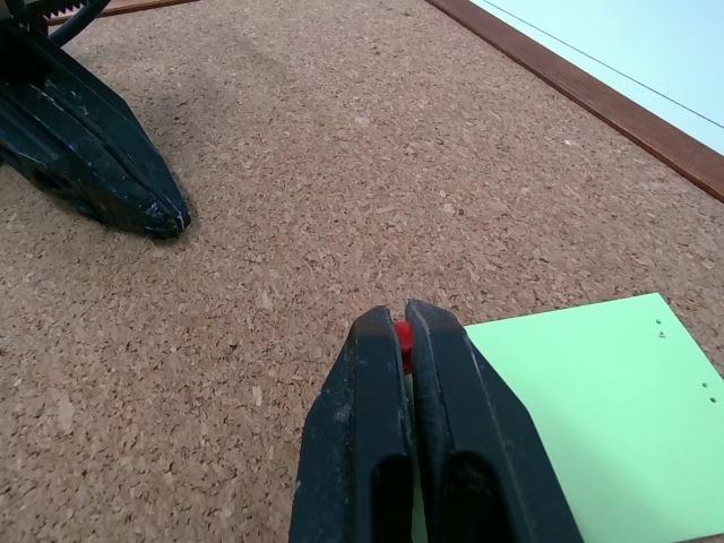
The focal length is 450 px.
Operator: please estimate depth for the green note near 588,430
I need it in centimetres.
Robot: The green note near 588,430 sits about 9.2 cm away.
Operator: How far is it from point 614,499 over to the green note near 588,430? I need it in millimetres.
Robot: Roughly 13 mm in a straight line.
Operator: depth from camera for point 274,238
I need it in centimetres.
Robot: 12.6 cm, roughly.
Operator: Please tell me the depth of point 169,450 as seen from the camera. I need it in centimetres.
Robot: Depth: 9.0 cm.
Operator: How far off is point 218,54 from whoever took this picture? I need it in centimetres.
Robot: It's roughly 19.6 cm from the lens.
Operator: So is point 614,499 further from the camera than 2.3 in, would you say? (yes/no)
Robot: Yes
